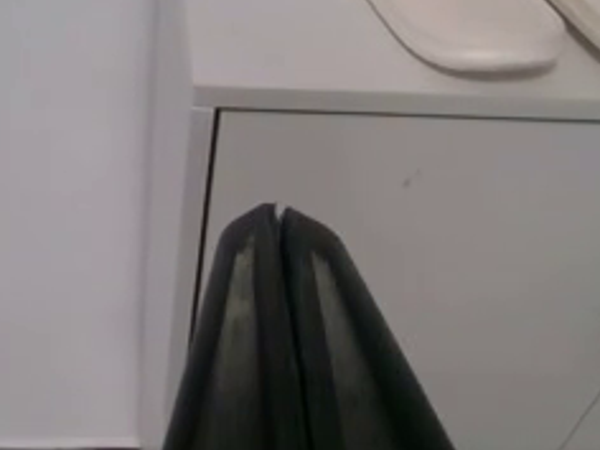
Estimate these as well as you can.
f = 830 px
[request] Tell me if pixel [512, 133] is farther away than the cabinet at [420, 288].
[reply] no
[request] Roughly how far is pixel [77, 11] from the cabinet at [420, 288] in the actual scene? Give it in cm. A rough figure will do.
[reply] ~26 centimeters
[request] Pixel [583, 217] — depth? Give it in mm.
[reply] ~320 millimeters
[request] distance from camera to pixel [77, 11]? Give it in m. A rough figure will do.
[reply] ~0.46 meters
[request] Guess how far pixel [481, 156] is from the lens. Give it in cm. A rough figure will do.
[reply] ~29 centimeters
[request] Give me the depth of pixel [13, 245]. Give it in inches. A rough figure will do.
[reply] ~22 inches
